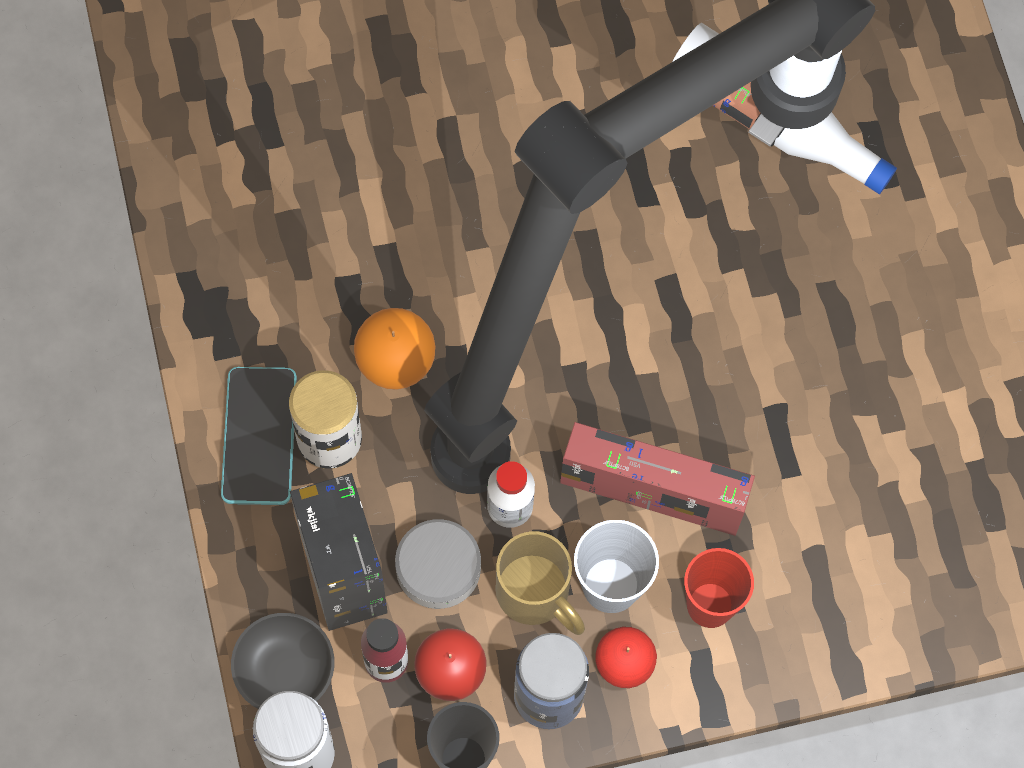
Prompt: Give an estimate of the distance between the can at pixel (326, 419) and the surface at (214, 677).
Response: Estimated: 98 centimeters.

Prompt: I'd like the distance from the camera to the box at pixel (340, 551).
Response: Maybe 227 centimeters.

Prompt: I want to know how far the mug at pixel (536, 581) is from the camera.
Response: It's 243 centimeters away.

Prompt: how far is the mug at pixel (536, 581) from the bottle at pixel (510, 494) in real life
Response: It comes to 11 centimeters.

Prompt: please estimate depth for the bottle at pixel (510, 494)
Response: 237 centimeters, roughly.

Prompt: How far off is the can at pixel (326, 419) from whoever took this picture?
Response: Somewhere near 236 centimeters.

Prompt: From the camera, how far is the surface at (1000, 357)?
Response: It's 252 centimeters away.

